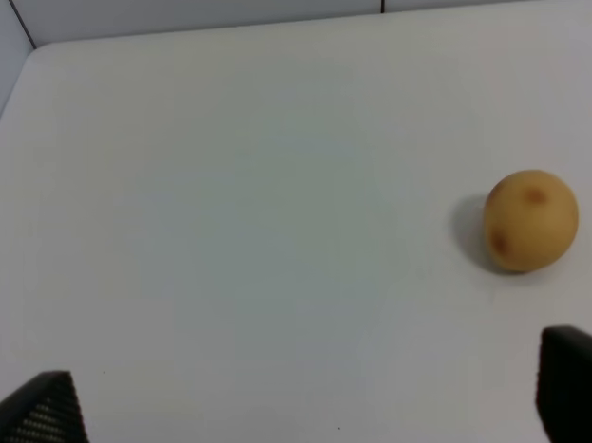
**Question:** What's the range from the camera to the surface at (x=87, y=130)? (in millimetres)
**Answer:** roughly 564 millimetres

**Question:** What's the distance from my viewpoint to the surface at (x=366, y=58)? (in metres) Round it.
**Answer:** roughly 0.59 metres

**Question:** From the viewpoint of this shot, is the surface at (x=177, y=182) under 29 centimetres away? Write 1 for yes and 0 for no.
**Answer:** 0

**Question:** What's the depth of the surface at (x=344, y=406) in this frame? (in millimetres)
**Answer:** roughly 352 millimetres

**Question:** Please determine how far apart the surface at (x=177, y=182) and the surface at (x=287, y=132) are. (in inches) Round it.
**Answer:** roughly 4 inches

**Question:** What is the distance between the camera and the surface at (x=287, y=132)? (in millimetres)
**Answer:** roughly 529 millimetres

